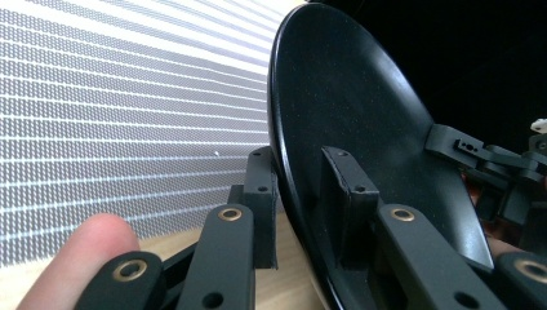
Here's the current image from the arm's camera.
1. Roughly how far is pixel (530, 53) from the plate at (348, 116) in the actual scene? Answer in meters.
0.967 m
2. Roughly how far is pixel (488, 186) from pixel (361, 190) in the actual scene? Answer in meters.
0.224 m
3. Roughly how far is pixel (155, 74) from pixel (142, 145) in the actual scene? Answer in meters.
0.065 m
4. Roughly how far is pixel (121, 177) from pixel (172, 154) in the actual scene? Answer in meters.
0.038 m
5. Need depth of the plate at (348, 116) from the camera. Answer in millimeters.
189 mm
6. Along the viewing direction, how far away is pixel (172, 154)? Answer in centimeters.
19.6 cm
